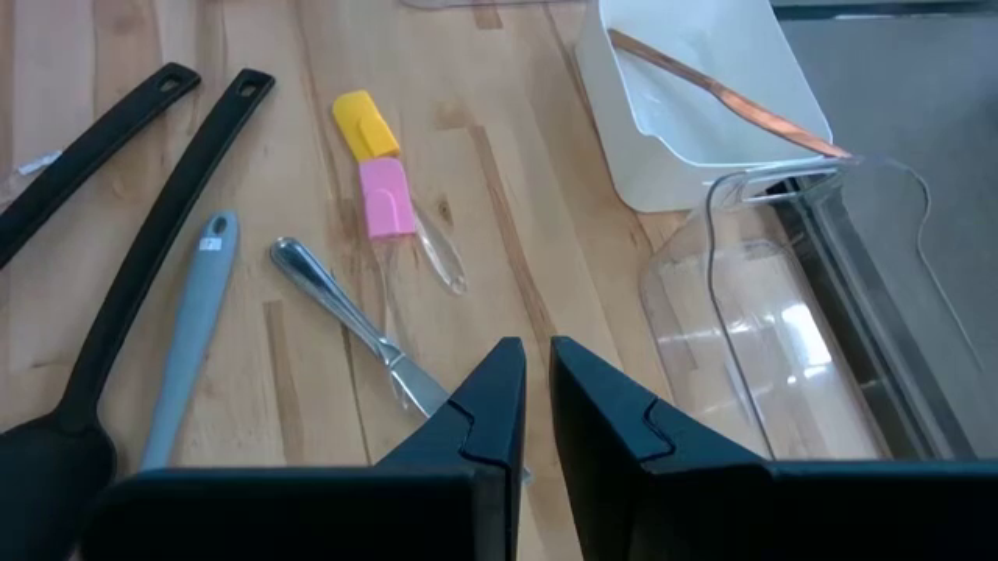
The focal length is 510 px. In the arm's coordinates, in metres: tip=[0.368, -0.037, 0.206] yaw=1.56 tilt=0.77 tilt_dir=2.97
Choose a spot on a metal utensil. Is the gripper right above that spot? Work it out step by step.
Metal utensil: at (351, 318)
Going straight down, the gripper lands at: (458, 445)
Gap right in the picture ≈ -0.070 m
Gap up in the picture ≈ 0.073 m
Picture right, in the arm's axes = (cos(yaw), sin(yaw)) = (cos(1.56), sin(1.56)) = (0.011, 1.000)
Picture up, in the arm's axes = (-sin(yaw), cos(yaw)) = (-1.000, 0.011)
Move = gap right * picture right + gap up * picture up = -0.070 * (0.011, 1.000) + 0.073 * (-1.000, 0.011) = (-0.074, -0.069) m
Goal = tip + move = (0.368, -0.037) + (-0.074, -0.069) = (0.294, -0.106) m
Length of the move = sqrt((-0.074)^2 + (-0.069)^2) = 0.101 m
Lined up (within 0.02 m)? 0.101 >= 0.02, so no
